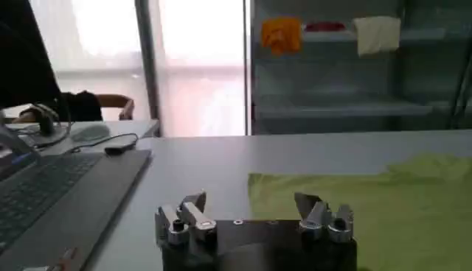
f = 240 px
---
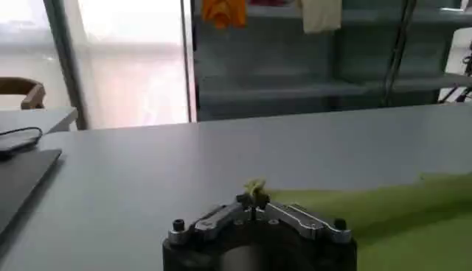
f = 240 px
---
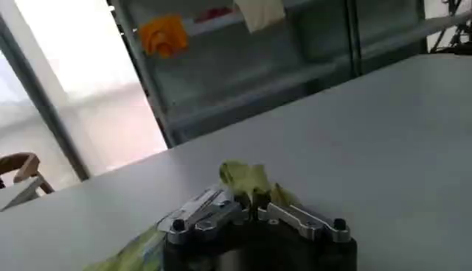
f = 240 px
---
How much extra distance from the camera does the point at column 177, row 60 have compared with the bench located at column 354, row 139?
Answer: The depth of the point at column 177, row 60 exceeds that of the bench located at column 354, row 139 by 101.1 centimeters.
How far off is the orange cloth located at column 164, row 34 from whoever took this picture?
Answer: Looking through the camera, the orange cloth located at column 164, row 34 is about 99.1 centimeters away.
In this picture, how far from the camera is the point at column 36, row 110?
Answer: As far as I can tell, the point at column 36, row 110 is 150.1 centimeters from the camera.
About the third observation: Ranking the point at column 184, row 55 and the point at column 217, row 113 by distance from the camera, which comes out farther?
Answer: Given the point at column 184, row 55 and the point at column 217, row 113, the farther one from the lens is the point at column 184, row 55.
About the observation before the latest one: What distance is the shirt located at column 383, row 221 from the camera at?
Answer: The camera is separated from the shirt located at column 383, row 221 by 25.1 centimeters.
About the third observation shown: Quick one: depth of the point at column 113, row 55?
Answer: Seen from the camera, the point at column 113, row 55 lies at a depth of 148.9 centimeters.
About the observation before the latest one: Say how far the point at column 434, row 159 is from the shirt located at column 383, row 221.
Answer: Going straight from the point at column 434, row 159 to the shirt located at column 383, row 221 covers 25.0 centimeters.
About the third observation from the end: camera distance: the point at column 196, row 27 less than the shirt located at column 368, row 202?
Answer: no
